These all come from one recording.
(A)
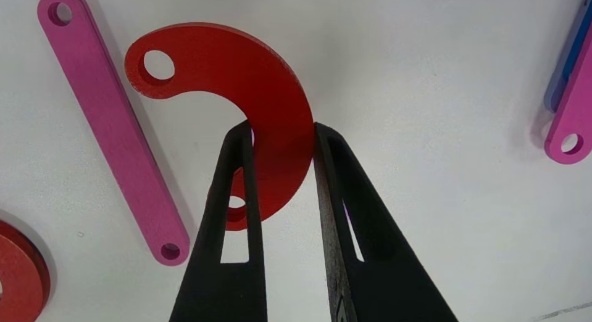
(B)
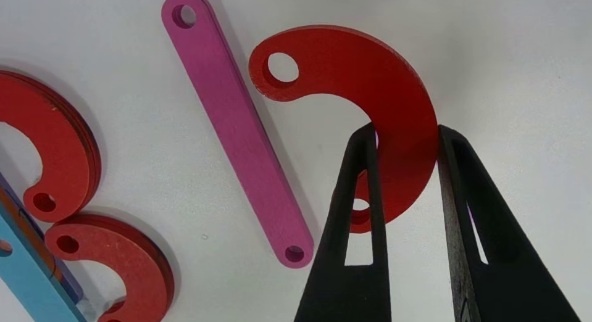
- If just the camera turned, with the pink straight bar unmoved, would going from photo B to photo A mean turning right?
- yes
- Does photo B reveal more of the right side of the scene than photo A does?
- no
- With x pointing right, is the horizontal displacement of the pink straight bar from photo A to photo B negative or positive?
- positive
